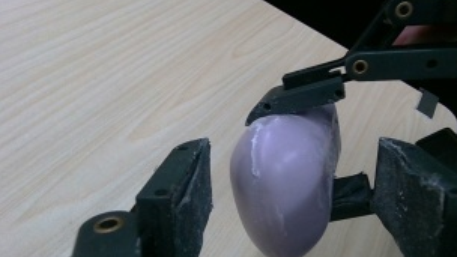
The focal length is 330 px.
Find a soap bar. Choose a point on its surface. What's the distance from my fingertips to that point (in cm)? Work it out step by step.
Where the fingertips would meet: pixel (297, 160), depth ≈ 11.4 cm
Soap bar: pixel (286, 155), depth ≈ 10.4 cm
Ahead = object depth - fingertip depth = 10.4 - 11.4 = -1.0 cm
Right of the fingertips ≈ -0.4 cm
Down from the fingertips ≈ -0.2 cm
Total distance = √(ahead² + right² + down²) = √((-1.0)² + (-0.4)² + (-0.2)²) = 1.1 cm
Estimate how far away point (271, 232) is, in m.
0.104
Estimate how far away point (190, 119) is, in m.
0.288
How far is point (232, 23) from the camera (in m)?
0.400
